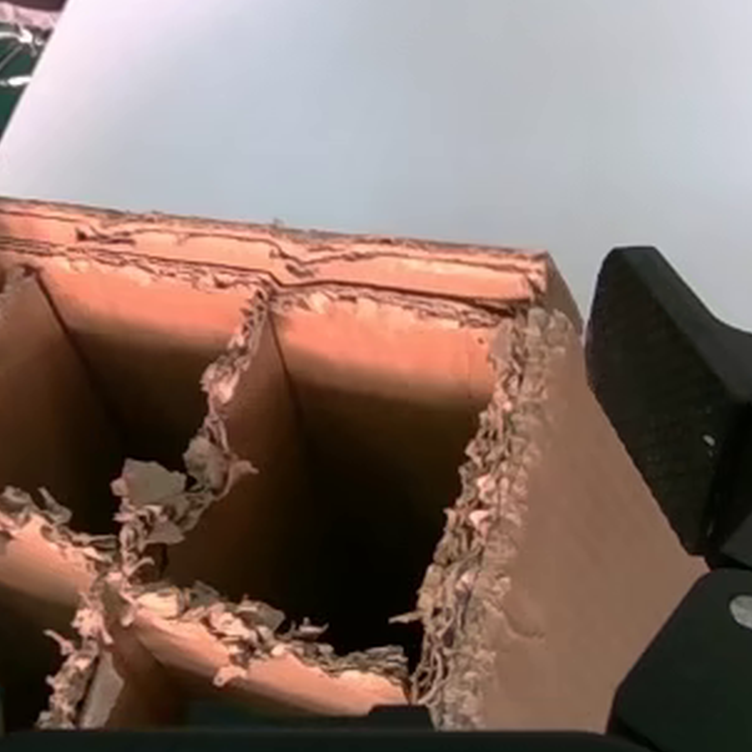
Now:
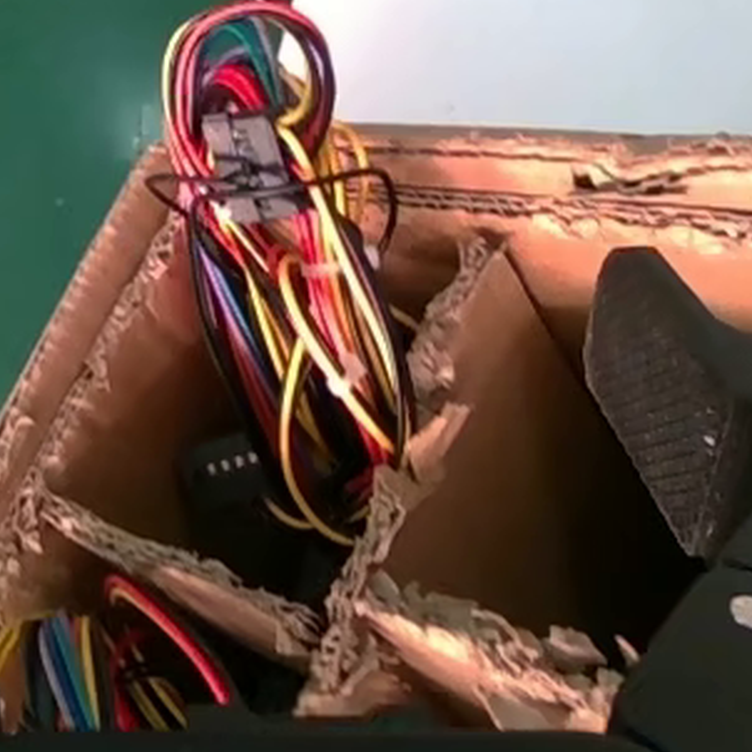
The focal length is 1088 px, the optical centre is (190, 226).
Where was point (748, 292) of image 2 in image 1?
[160, 307]
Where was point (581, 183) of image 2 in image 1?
[80, 236]
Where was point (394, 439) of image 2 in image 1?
out of view
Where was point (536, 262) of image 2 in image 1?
[57, 290]
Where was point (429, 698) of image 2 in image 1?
out of view
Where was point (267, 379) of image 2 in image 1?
out of view
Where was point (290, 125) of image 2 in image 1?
out of view
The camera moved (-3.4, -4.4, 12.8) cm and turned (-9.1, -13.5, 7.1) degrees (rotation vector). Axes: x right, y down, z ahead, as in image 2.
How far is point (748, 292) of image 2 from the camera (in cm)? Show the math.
Same point in image 1: (160, 307)
Lens distortion: small
With the camera's turn undone = (160, 307) rotated by (9.1, 13.5, -7.1) degrees = (419, 120)
Parallax in x = 419 - 748 = -329 px
Pixels from centre = 419 - 190 = 229 px
Depth = (focal length * move right - pixels from centre * move ahead) / parallax = (1088 * (-3.4) - 229 * 12.8) / (-329) = (-3699.2 - 2931.2) / (-329) = -6630.4 / (-329) = 20.2 cm
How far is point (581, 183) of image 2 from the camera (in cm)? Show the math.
Same point in image 1: (80, 236)
Lens distortion: small
With the camera's turn undone = (80, 236) rotated by (9.1, 13.5, -7.1) degrees = (329, 59)
Parallax in x = 329 - 581 = -252 px
Pixels from centre = 329 - 190 = 139 px
Depth = (focal length * move right - pixels from centre * move ahead) / parallax = (1088 * (-3.4) - 139 * 12.8) / (-252) = (-3699.2 - 1779.2) / (-252) = -5478.4 / (-252) = 21.7 cm
